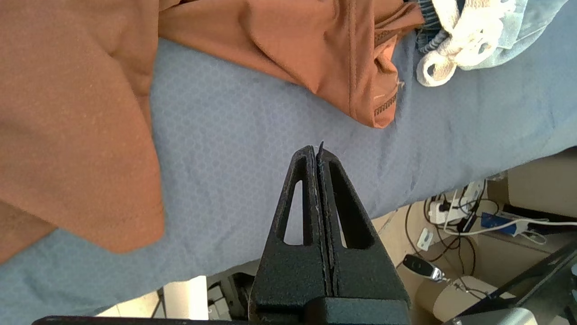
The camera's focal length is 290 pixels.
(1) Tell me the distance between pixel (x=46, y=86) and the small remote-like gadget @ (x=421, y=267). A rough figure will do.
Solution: 493 mm.
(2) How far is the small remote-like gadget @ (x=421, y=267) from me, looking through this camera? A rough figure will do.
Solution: 454 mm.
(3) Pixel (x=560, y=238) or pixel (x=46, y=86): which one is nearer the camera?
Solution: Pixel (x=46, y=86).
